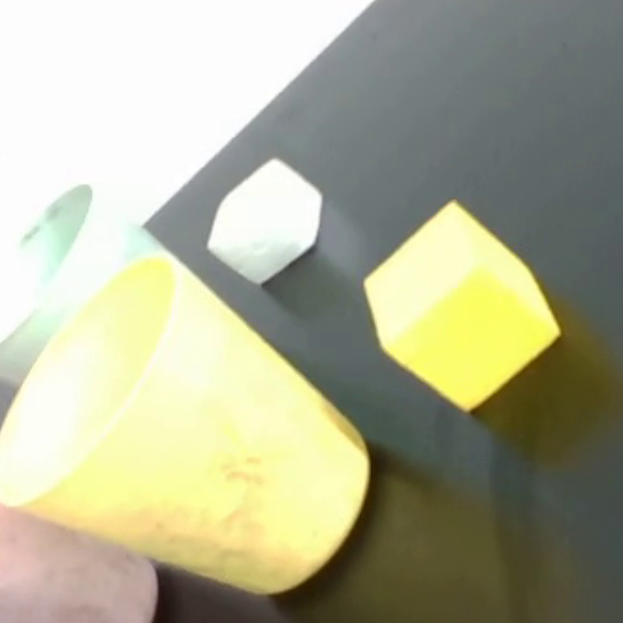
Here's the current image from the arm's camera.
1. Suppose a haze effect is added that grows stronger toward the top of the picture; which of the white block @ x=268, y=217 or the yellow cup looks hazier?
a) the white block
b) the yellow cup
a) the white block
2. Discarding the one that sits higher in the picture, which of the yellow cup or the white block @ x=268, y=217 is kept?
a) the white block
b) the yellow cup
b) the yellow cup
